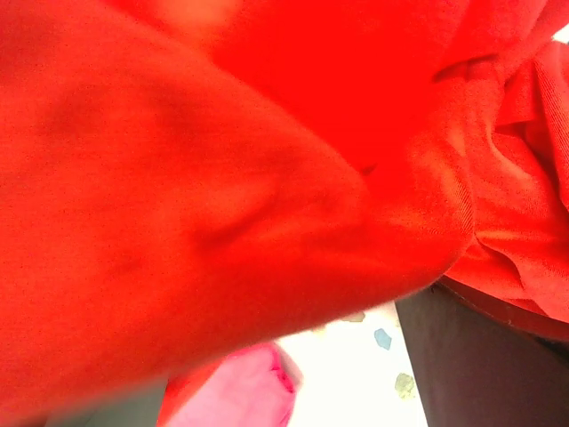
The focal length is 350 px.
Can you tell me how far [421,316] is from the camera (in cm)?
11.2

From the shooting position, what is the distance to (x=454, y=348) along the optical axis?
0.090 m

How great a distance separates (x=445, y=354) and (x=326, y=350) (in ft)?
0.578

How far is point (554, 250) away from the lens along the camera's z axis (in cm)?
11.9

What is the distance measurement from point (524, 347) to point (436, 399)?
4.8 centimetres

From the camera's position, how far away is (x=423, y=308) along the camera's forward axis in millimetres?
112

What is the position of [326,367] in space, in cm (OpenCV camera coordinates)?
(2.6, 11.0, 25.8)

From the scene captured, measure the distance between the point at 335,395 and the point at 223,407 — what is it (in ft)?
0.296

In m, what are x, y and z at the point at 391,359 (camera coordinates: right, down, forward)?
(0.068, 0.096, 0.238)

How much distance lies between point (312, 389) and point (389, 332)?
0.074 metres

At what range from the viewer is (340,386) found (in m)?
0.250

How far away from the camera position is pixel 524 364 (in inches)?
2.49

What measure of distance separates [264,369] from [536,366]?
0.227 metres

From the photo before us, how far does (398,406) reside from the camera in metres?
0.230

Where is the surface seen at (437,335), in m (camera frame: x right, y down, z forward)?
(0.042, 0.034, 0.101)

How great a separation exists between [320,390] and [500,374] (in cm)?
21.0

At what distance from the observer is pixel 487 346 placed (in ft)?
0.245

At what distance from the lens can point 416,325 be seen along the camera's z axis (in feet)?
0.387
